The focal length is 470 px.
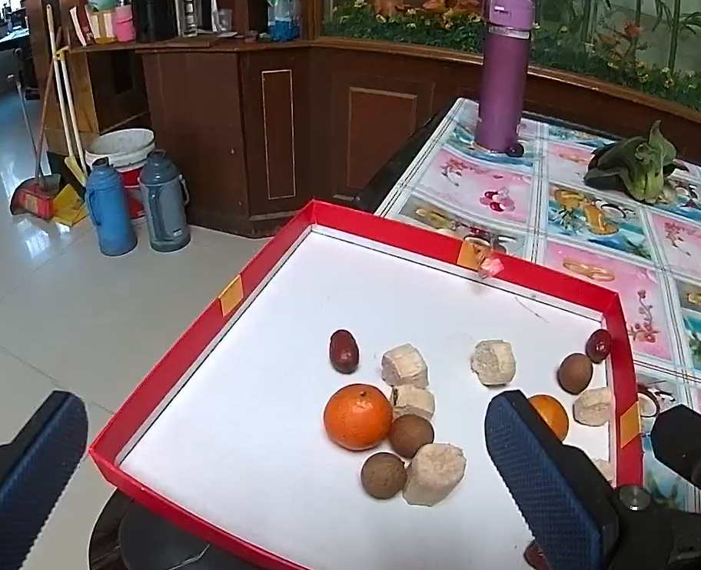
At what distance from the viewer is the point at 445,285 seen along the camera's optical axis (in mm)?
351

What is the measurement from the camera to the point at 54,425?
0.080m

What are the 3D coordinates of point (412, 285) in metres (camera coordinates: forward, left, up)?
(0.346, -0.046, -0.001)

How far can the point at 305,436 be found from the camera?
0.238 metres

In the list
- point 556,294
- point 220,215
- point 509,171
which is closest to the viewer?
point 556,294

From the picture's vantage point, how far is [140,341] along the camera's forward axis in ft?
4.211

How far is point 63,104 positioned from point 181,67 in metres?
0.692

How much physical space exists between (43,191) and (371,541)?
2.197 meters

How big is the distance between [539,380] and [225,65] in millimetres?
1405

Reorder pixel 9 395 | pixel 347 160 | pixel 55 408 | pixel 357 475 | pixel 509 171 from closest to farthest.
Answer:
pixel 55 408 → pixel 357 475 → pixel 509 171 → pixel 9 395 → pixel 347 160

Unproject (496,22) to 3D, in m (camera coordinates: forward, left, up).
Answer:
(0.512, -0.195, 0.324)

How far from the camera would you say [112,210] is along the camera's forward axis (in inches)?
59.27

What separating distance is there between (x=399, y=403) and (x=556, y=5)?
142.7cm

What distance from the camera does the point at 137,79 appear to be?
184.0 cm

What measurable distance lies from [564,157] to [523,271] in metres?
0.364

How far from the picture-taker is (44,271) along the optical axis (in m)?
1.503

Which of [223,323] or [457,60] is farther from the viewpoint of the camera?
[457,60]

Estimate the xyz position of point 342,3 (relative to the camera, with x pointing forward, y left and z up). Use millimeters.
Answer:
(1357, 0, 917)

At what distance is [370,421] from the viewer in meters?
0.219

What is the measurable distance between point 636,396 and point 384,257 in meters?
0.215

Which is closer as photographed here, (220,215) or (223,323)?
(223,323)

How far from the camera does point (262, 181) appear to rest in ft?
5.376

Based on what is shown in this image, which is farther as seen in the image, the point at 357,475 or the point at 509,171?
the point at 509,171
